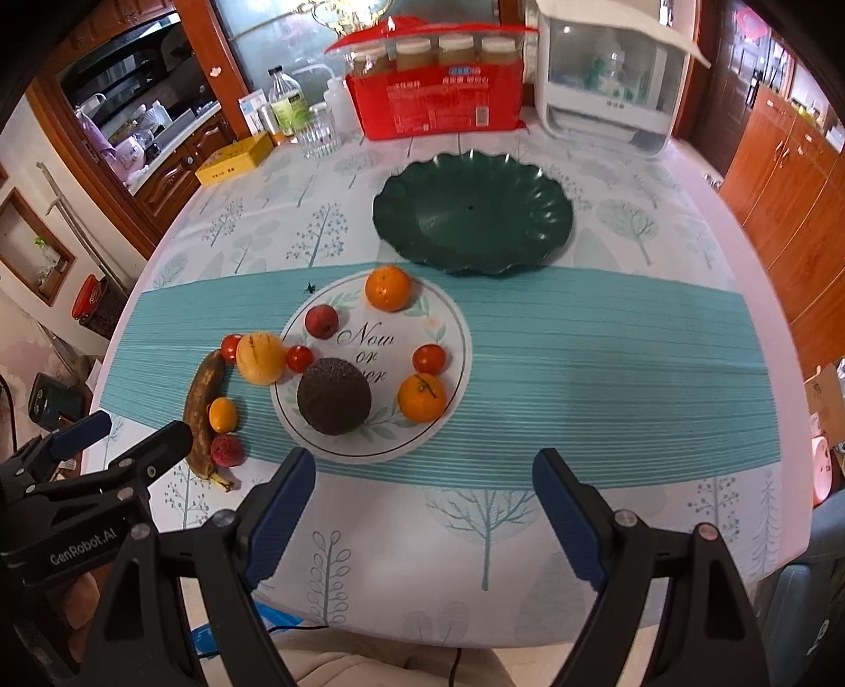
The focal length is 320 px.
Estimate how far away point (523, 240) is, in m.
0.33
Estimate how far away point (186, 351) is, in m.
0.34
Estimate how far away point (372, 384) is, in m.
0.29
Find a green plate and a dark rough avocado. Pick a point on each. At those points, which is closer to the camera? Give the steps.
Green plate: pixel (473, 211), depth ≈ 35.9 cm
Dark rough avocado: pixel (332, 395), depth ≈ 23.2 cm
Compare the depths: 23.2 < 35.9
Closer to the camera: dark rough avocado
